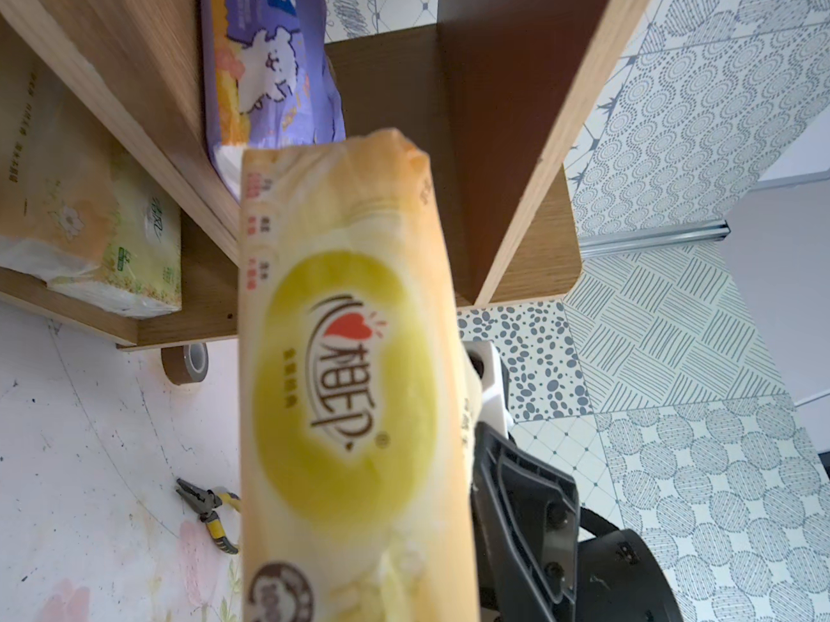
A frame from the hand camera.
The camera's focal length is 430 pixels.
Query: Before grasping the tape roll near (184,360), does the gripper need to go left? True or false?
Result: True.
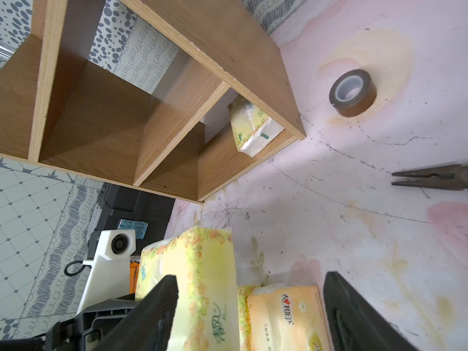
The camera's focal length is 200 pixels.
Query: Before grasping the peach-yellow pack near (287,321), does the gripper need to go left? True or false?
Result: False.
